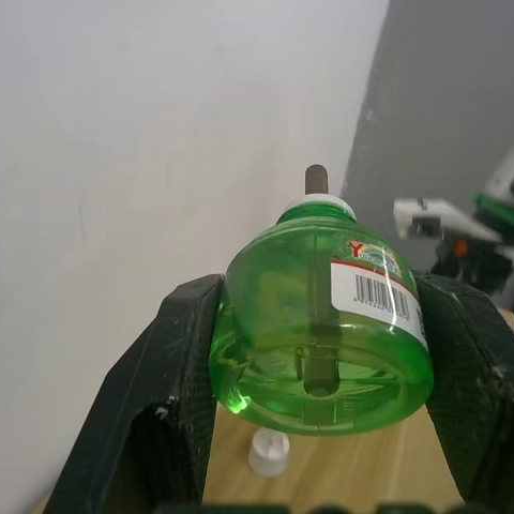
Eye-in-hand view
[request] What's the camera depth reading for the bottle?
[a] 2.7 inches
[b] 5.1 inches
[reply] [a] 2.7 inches
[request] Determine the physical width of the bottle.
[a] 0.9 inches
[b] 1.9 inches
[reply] [b] 1.9 inches
